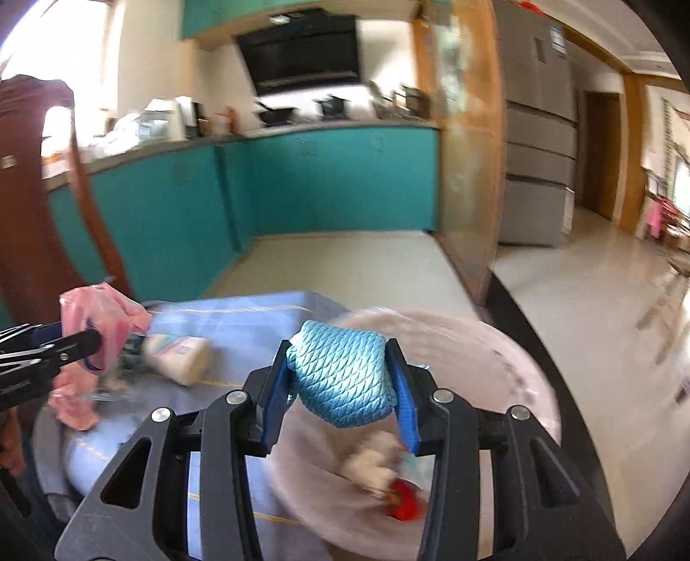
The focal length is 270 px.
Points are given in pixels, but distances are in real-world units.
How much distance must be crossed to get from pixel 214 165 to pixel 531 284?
183.6cm

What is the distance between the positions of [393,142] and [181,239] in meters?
1.318

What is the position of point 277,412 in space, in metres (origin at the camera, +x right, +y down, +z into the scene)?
(-0.022, 0.045, 0.080)

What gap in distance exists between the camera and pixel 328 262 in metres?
1.515

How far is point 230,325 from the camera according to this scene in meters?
0.393

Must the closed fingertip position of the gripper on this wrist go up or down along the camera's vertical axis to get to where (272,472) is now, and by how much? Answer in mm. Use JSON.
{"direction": "down", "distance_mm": 106}

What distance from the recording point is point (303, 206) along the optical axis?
1731 millimetres

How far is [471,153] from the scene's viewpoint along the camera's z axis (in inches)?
40.04

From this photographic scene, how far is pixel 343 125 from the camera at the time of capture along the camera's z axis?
1.445 m

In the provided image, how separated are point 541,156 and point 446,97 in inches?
29.27

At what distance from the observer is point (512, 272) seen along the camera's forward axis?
1.310m

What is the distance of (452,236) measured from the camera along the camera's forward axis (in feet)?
4.676

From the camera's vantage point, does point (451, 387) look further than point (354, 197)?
No

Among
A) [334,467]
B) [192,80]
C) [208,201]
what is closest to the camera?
[334,467]

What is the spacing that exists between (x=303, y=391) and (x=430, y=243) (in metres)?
1.701

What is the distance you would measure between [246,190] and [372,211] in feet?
2.794

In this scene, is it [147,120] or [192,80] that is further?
[192,80]

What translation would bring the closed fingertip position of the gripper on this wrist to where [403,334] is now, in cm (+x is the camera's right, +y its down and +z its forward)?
(7.4, 3.0, 18.5)

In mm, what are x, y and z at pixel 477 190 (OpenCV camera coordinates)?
(592, -392, 1008)

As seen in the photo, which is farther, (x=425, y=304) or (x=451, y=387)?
(x=425, y=304)

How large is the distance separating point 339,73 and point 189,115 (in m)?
1.216

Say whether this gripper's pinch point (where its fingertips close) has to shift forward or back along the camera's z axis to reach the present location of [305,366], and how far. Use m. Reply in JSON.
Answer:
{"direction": "back", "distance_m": 0.031}

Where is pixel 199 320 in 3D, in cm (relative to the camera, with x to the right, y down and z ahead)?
(-24.5, 7.1, 40.9)

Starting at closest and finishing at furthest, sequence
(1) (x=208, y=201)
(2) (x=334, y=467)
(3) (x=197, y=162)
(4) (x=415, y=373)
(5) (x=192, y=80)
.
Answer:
(4) (x=415, y=373) < (2) (x=334, y=467) < (3) (x=197, y=162) < (1) (x=208, y=201) < (5) (x=192, y=80)

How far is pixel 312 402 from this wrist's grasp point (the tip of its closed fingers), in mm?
38

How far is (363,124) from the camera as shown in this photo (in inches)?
56.43

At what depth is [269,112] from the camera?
60.63 inches
